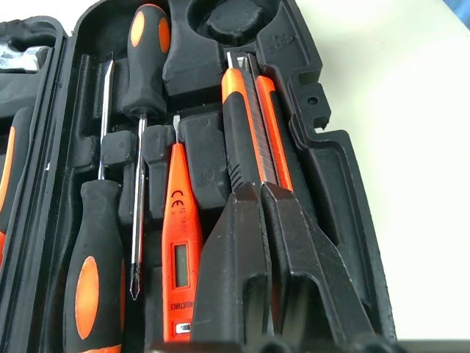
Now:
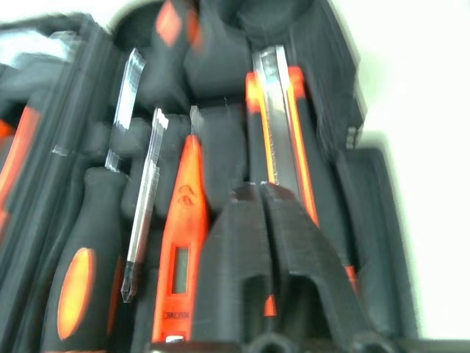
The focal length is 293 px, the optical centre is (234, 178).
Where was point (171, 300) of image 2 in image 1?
[176, 293]
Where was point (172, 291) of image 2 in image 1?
[176, 285]
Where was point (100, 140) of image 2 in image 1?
[90, 154]
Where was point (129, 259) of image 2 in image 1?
[133, 262]
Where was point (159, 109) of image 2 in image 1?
[144, 121]
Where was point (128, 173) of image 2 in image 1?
[121, 183]
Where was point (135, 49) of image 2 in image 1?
[112, 61]
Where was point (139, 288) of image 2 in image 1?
[144, 285]
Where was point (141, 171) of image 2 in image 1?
[133, 180]
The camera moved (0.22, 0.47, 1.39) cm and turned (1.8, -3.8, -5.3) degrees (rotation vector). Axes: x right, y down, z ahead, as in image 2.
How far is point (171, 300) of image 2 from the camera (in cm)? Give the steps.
In image 1: (176, 293)
Lens distortion: small
Corrected for the turn = (176, 293) rotated by (-1.8, 3.8, 5.3) degrees = (185, 297)
Shift in x = 185 - 171 = 14 px
Pixels from centre = 185 - 234 = -49 px
Depth = (focal length · move right - pixels from centre · move ahead) / shift = (293 · 0.22 - (-49) · 1.39) / 14 = (64.46 - (-68.11)) / 14 = 132.57 / 14 = 9.5 cm
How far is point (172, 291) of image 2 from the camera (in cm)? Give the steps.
In image 1: (176, 285)
Lens distortion: small
Corrected for the turn = (176, 285) rotated by (-1.8, 3.8, 5.3) degrees = (185, 289)
Shift in x = 185 - 172 = 13 px
Pixels from centre = 185 - 234 = -49 px
Depth = (focal length · move right - pixels from centre · move ahead) / shift = (293 · 0.22 - (-49) · 1.39) / 13 = (64.46 - (-68.11)) / 13 = 132.57 / 13 = 10.2 cm
